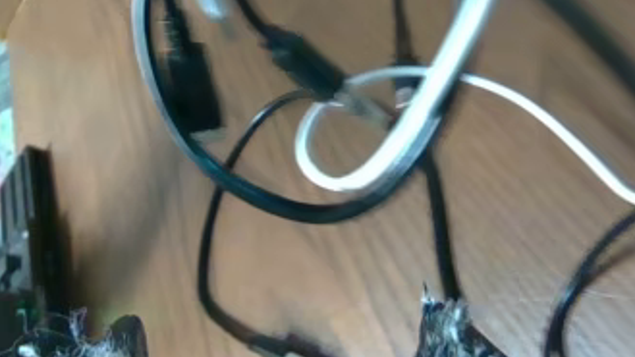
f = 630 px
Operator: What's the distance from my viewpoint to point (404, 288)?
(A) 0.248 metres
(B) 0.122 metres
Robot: A
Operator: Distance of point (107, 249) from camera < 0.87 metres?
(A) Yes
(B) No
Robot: A
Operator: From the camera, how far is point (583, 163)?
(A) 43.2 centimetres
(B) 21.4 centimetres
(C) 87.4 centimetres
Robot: B
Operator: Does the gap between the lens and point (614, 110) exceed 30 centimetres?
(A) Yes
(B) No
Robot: B
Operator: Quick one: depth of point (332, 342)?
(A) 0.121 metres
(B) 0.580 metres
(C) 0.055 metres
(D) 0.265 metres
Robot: D
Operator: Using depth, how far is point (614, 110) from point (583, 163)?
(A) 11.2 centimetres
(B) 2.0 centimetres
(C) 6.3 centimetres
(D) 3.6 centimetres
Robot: B
